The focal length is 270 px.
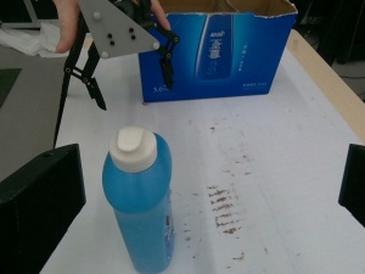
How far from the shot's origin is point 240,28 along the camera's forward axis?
15.99 inches

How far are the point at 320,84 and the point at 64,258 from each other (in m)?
0.572

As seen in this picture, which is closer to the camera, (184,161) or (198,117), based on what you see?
(184,161)

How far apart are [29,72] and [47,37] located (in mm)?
292

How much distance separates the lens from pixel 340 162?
41.0 centimetres

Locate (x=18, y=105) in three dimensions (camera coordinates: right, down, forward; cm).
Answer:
(-88.2, -17.1, 143.4)

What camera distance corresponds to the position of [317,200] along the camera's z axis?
364mm

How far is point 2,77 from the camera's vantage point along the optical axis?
159.5cm

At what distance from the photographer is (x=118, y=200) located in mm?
184

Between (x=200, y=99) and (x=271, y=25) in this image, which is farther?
(x=200, y=99)

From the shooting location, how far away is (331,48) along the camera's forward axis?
1534 mm

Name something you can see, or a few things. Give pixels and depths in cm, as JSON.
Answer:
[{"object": "box", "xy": [221, 46], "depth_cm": 42.7}, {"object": "bottle", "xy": [139, 198], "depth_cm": 18.3}]

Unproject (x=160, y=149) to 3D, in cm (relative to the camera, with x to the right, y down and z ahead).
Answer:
(-1.7, 0.9, 20.3)

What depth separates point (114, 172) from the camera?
0.185 m

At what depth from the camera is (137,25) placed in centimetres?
25.9

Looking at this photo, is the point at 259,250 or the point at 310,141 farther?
the point at 310,141

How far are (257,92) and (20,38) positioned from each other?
183.4cm

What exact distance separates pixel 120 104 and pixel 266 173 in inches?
11.19
